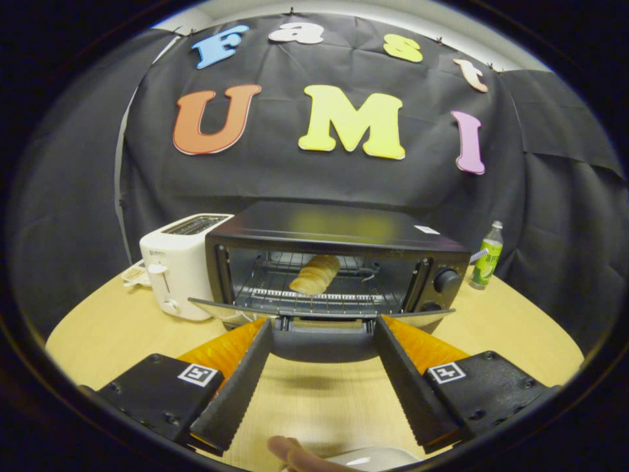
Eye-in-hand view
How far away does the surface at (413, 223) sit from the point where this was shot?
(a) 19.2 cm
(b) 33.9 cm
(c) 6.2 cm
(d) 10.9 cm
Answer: (b)
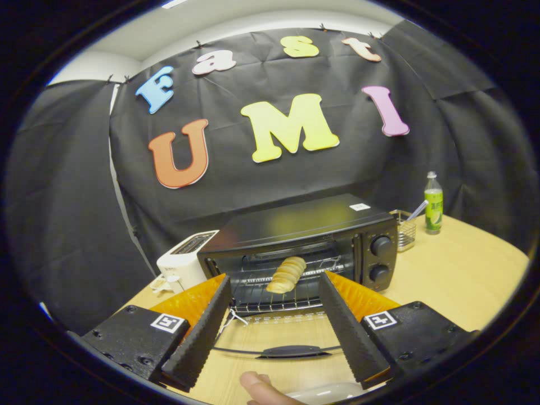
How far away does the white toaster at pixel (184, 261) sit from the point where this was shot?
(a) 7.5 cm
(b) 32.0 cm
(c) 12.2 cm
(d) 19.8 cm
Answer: (b)
